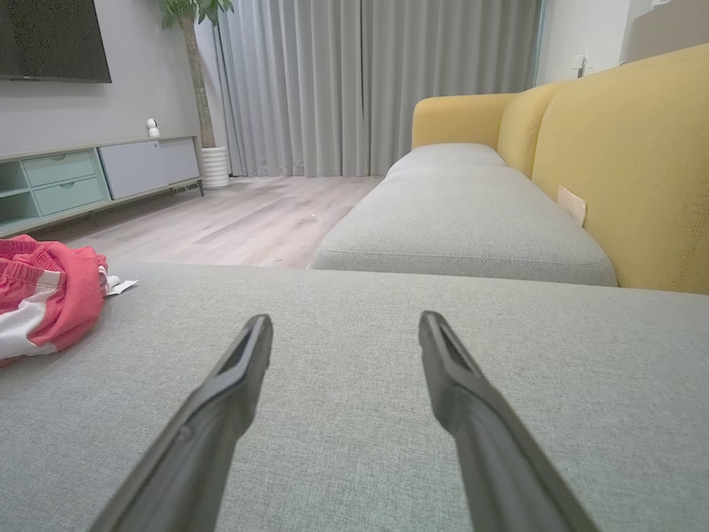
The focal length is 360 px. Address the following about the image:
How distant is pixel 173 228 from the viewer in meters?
2.221

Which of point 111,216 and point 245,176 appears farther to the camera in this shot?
point 245,176

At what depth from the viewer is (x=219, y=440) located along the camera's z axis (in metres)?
0.069

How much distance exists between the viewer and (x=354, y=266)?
696mm

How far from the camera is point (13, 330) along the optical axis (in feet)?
0.939

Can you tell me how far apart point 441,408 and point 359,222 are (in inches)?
28.98

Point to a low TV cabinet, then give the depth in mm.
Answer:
[37, 184], 1838 mm

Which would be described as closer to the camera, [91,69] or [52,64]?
[52,64]

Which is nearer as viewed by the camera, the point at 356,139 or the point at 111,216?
the point at 111,216

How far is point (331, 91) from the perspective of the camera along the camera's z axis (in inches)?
146.09

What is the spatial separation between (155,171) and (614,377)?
295.9 cm

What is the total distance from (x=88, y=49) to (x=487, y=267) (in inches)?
117.37

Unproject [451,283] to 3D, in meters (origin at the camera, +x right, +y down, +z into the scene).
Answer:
(0.118, 0.022, 0.448)

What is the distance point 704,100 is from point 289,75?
12.498ft

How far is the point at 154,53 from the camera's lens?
9.940 feet

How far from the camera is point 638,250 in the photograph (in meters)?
0.613

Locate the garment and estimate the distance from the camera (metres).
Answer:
(0, 300), 0.294 metres

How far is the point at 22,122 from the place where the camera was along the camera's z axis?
81.52 inches

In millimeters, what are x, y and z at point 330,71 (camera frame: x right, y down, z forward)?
(-236, -1877, 3644)
